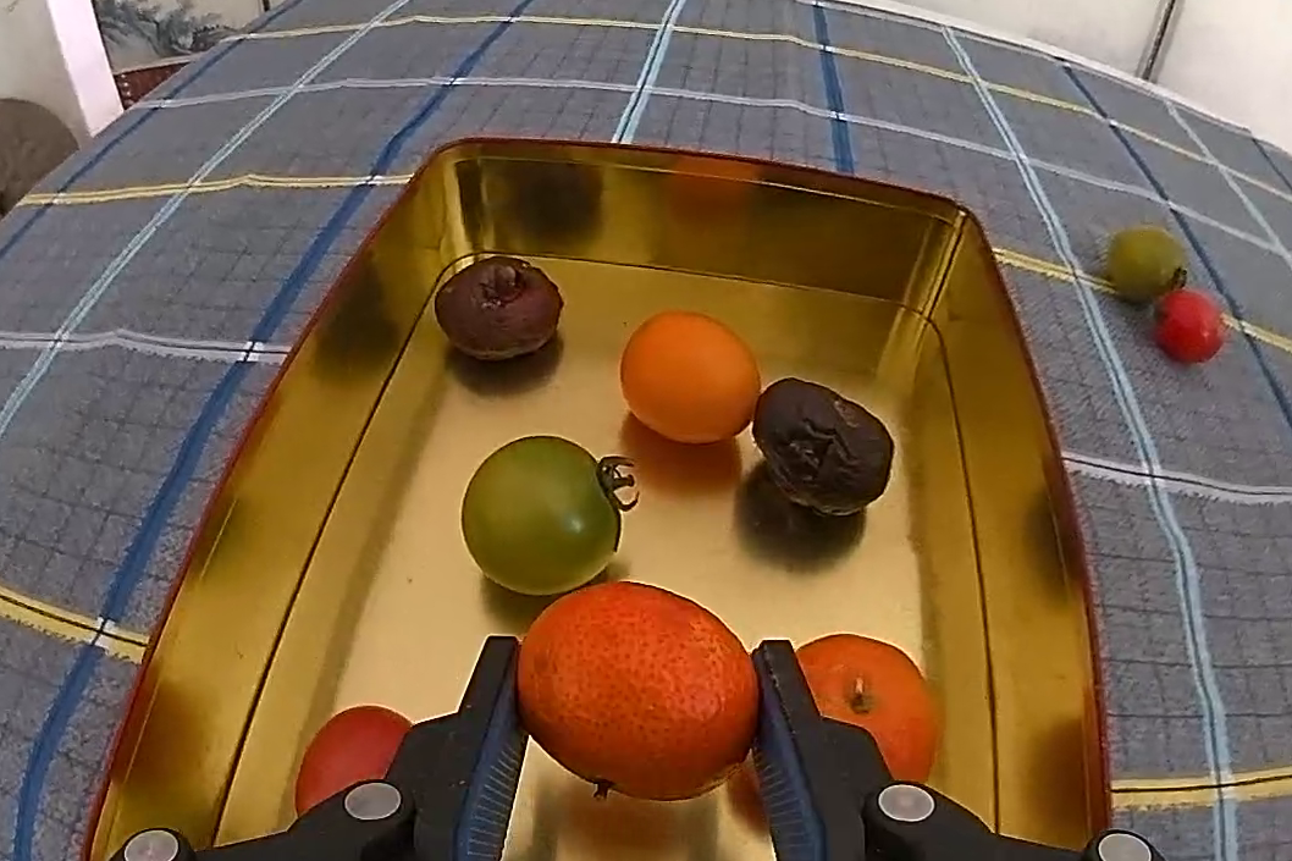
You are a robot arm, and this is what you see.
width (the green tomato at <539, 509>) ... 3.6 cm.
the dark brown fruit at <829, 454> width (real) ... 3.7 cm.
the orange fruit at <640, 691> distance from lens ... 10.1 cm.
